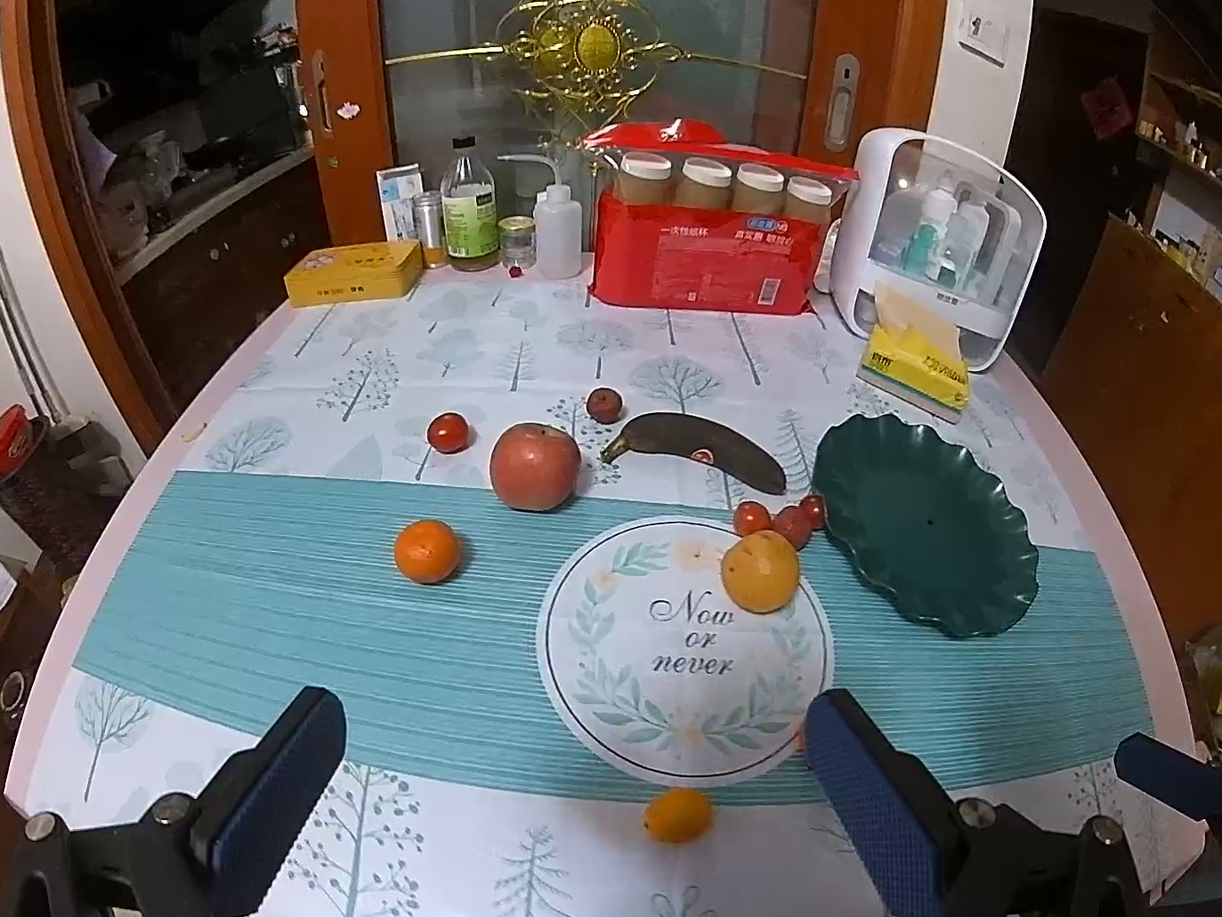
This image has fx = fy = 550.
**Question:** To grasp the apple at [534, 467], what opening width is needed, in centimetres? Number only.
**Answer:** 6.4

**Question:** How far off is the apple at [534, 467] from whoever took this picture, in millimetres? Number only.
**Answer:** 382

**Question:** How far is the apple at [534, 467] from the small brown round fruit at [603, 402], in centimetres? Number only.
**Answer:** 12.2

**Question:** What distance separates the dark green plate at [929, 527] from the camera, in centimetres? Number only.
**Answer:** 40.3

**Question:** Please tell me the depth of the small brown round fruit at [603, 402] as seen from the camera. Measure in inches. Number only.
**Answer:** 18.4

